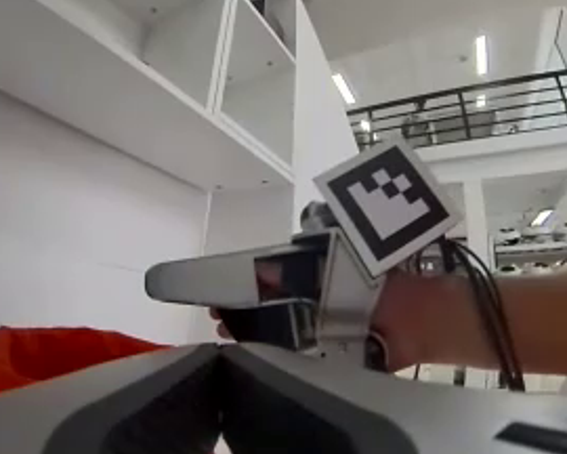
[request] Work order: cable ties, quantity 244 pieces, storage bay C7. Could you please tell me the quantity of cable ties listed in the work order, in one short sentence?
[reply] The work order lists 244 pieces of cable ties.
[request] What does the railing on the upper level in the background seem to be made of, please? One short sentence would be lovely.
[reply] The railing seems to be made of dark-painted metal.
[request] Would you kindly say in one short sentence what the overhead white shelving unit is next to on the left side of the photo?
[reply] The shelving unit is next to a plain white wall or panel.
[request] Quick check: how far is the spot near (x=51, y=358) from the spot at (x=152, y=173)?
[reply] Roughly 17.9 inches
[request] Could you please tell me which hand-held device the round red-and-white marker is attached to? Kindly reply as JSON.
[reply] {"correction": "The marker is square and black and white, not round and red-and-white.", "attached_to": "the grey gripper device held in a person's hand"}
